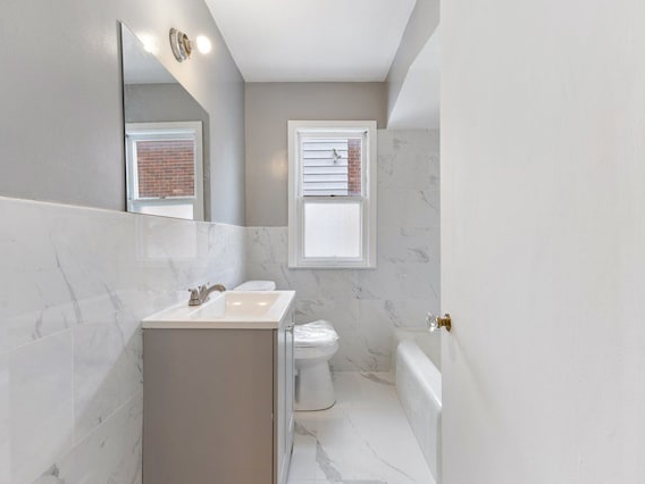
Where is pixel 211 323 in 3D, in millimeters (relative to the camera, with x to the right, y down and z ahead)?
(-408, 300, 1313)

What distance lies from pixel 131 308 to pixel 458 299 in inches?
42.1

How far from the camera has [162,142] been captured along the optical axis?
1.54 metres

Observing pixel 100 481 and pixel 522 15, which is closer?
pixel 522 15

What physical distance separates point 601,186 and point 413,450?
77.1 inches

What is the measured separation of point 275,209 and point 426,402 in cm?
192

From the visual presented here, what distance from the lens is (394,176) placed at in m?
3.06

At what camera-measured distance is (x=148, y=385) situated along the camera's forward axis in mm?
1310

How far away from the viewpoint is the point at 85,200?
1.03m

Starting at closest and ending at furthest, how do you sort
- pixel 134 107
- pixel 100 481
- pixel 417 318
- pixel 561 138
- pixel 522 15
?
1. pixel 561 138
2. pixel 522 15
3. pixel 100 481
4. pixel 134 107
5. pixel 417 318

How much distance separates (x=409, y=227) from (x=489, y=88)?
2.35m

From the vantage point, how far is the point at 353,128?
10.0 feet

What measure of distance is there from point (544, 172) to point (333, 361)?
2755 millimetres

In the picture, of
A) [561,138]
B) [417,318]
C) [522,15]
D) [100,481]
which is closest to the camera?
[561,138]

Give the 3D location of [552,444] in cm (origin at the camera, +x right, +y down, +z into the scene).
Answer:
(36, 31, 55)

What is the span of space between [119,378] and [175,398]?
9.0 inches

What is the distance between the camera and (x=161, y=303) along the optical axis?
57.9 inches

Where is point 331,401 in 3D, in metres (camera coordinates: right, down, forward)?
(0.06, 1.11, 2.46)

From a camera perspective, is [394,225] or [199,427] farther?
[394,225]

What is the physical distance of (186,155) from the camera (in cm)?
179

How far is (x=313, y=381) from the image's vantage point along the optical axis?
2.44 metres

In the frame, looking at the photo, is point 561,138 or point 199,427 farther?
point 199,427

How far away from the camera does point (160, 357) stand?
132 centimetres
